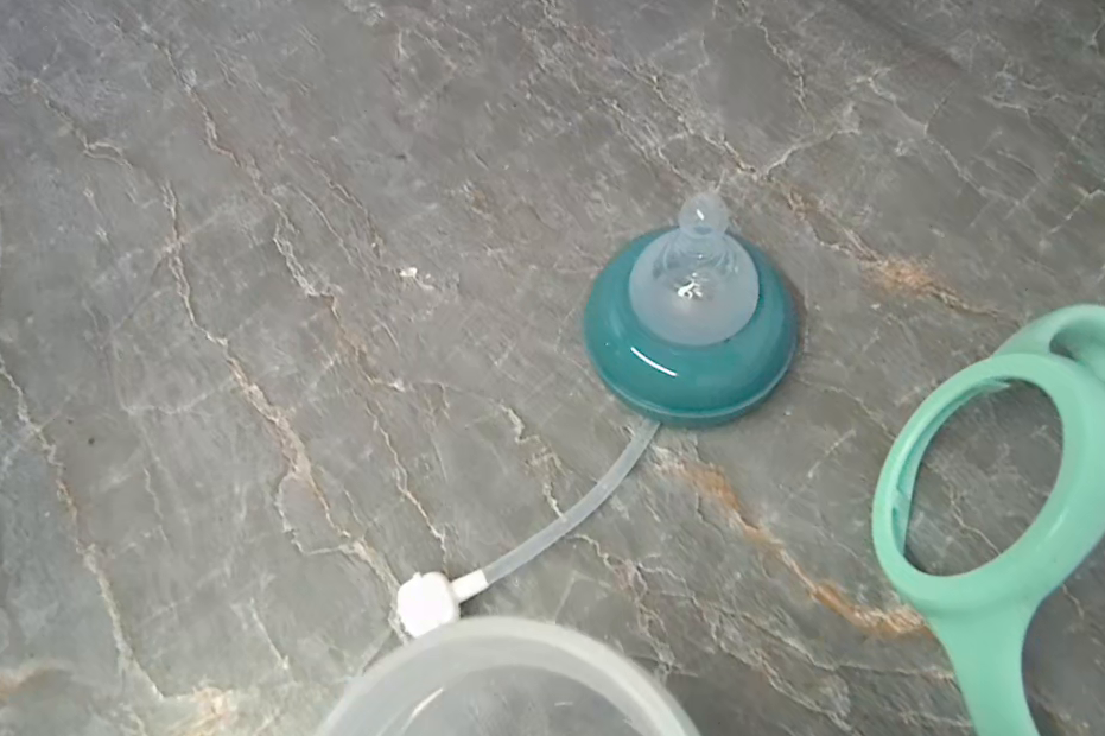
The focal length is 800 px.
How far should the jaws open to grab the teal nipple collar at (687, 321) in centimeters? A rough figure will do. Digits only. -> 6
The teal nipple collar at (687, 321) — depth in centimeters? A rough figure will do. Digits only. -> 24
